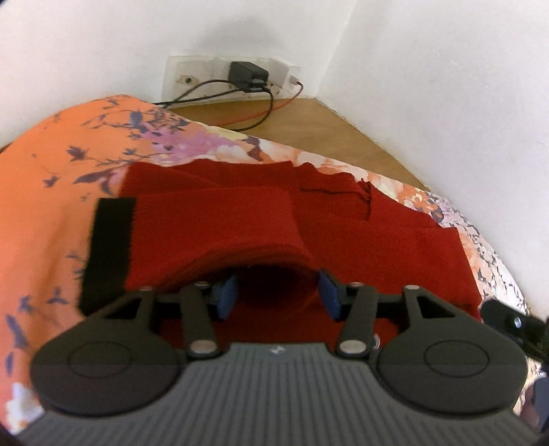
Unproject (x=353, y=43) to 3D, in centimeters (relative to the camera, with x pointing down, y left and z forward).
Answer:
(-40.8, -18.2, 49.9)

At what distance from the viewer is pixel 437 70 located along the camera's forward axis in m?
0.393

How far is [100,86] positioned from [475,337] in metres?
0.439

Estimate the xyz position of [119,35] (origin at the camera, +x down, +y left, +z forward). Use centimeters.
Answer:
(-24.0, 21.7, 23.2)

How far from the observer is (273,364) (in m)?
0.053

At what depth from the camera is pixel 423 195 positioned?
1.446 ft

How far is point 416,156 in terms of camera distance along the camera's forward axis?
506mm

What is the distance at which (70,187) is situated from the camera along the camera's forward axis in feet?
0.680

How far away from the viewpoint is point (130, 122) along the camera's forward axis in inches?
10.95

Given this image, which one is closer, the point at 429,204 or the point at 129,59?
the point at 129,59

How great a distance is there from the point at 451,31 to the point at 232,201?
548 millimetres

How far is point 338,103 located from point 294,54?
7.19 inches

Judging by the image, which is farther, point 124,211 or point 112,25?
point 112,25

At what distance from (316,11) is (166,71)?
1.101 feet

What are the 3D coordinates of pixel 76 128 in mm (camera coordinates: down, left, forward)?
(-106, 259, 236)

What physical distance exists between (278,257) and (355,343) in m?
0.094

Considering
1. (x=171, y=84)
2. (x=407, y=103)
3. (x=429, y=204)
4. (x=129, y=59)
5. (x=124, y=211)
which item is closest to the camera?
(x=124, y=211)

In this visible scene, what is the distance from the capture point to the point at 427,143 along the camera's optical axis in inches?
18.75

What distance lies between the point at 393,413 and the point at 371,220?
0.302 m

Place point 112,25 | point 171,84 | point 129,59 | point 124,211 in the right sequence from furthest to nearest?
point 171,84 → point 129,59 → point 112,25 → point 124,211

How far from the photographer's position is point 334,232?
27.3cm

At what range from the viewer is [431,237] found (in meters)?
0.321
